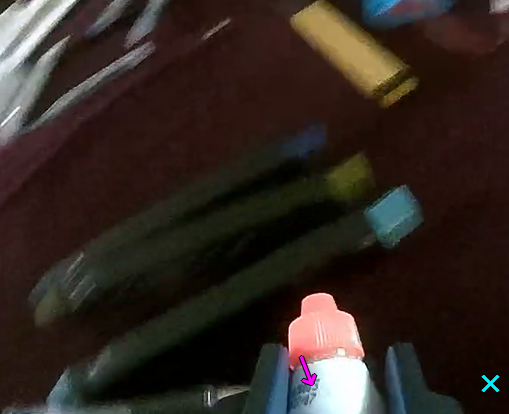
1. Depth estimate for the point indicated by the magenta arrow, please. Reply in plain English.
The estimated depth of the point indicated by the magenta arrow from the camera is 10.7 cm.
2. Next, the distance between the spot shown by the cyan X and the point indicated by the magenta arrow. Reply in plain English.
The distance of the spot shown by the cyan X from the point indicated by the magenta arrow is about 5.3 cm.
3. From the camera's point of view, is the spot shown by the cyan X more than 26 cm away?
Nope.
